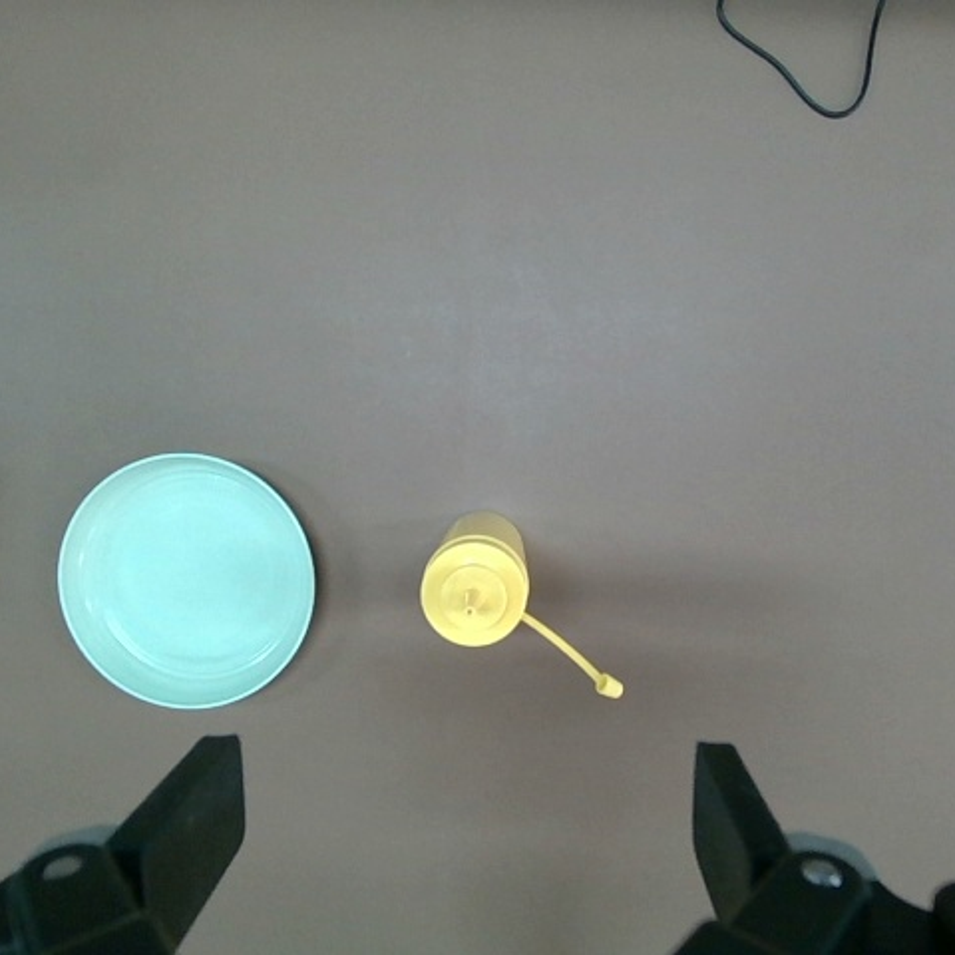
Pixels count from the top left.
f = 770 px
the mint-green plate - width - 196 mm
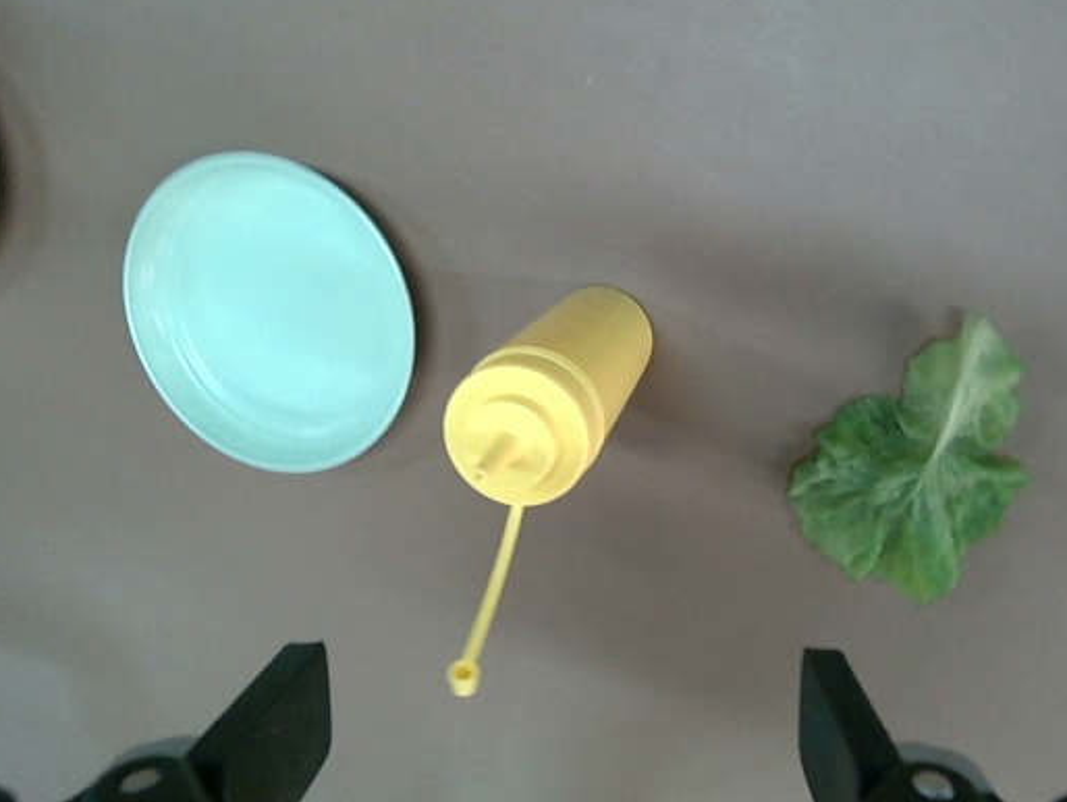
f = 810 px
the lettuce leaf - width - 147 mm
